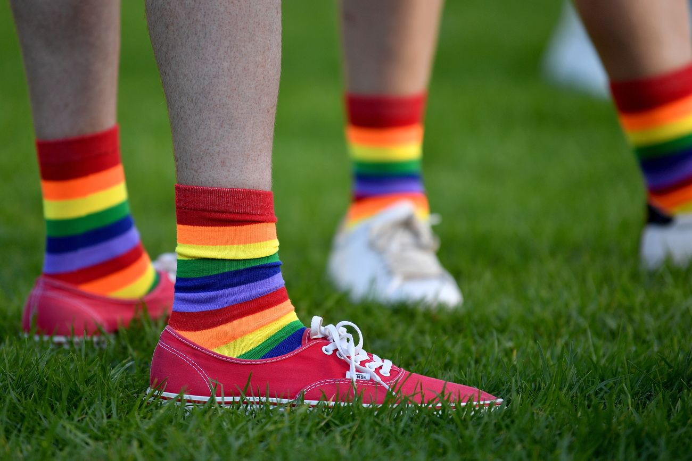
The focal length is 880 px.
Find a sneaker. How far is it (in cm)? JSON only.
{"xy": [298, 374], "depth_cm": 71.1}
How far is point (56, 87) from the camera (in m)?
0.815
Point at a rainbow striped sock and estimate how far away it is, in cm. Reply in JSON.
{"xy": [232, 274], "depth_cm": 70.1}
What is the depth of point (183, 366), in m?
0.706
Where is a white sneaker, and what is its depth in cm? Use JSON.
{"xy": [392, 261], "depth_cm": 103.1}
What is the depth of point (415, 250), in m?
1.051
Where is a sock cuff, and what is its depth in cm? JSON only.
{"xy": [222, 205], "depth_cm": 68.1}
